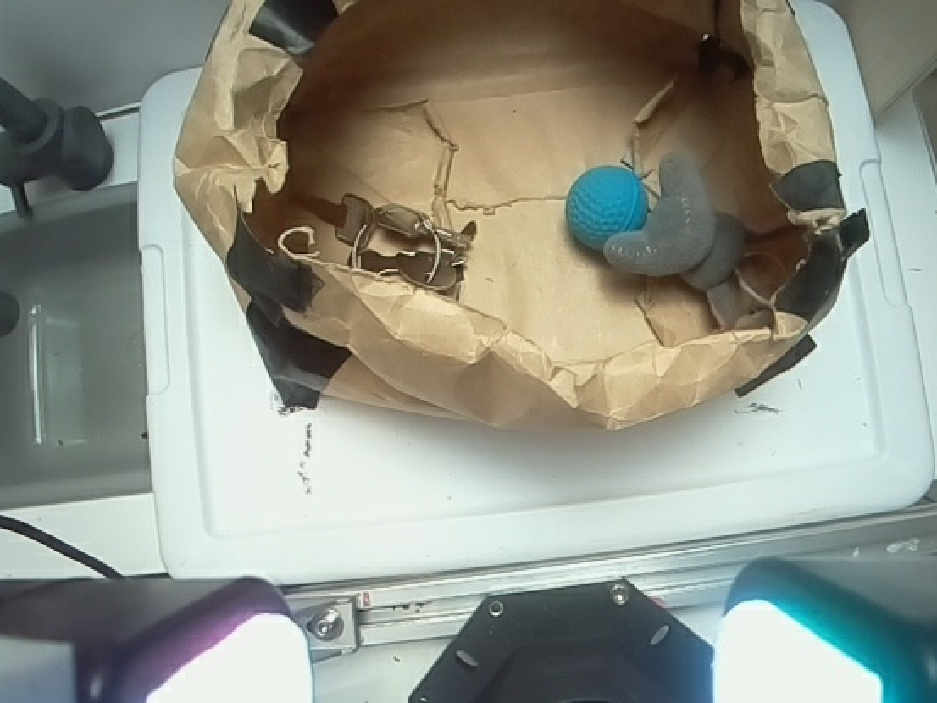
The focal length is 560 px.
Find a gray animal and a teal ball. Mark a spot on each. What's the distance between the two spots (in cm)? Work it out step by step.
Gray animal: pixel (676, 229), depth ≈ 25.7 cm
Teal ball: pixel (607, 204), depth ≈ 26.9 cm
Gap across the image ≈ 3.4 cm
Depth gap = 26.9 - 25.7 = 1.2 cm
Straight-line distance = √(gap across the image² + depth gap²) = √(3.4² + 1.2²) = 3.6 cm
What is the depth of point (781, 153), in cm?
19.6
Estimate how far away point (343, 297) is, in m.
0.18
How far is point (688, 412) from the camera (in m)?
0.29
